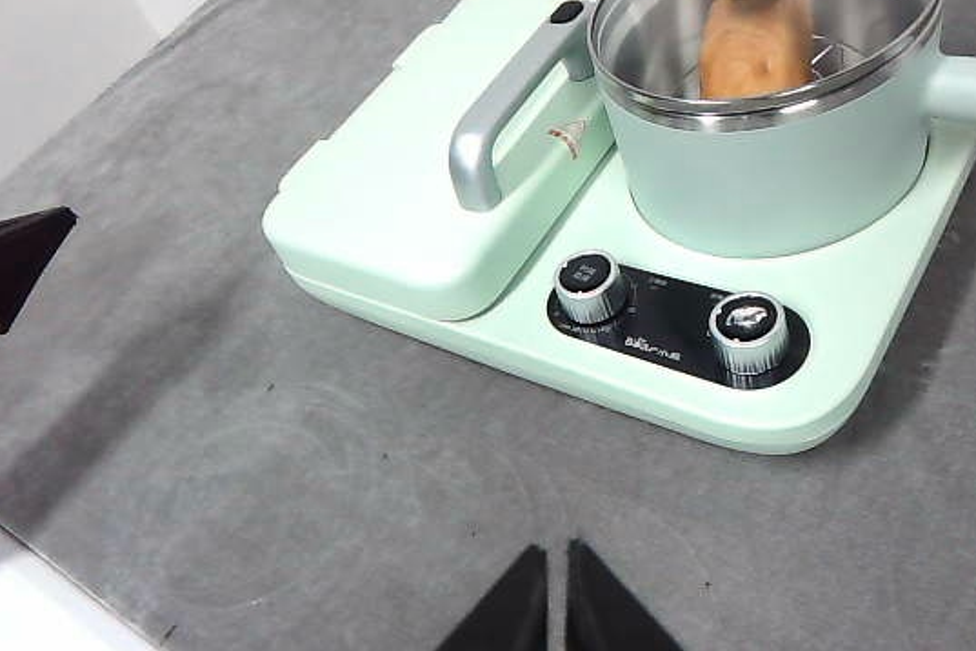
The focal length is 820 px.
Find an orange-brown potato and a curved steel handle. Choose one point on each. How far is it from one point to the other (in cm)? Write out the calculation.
Orange-brown potato: at (758, 37), depth ≈ 37.2 cm
Curved steel handle: at (560, 40), depth ≈ 43.4 cm
Offset in the image plane ≈ 9.2 cm
Depth offset = 43.4 - 37.2 = 6.2 cm
Total distance = sqrt(offset in the image plane^2 + depth offset^2) = sqrt(9.2^2 + 6.2^2) = 11.1 cm
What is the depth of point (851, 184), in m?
0.371
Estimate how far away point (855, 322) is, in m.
0.366
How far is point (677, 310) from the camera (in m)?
0.398
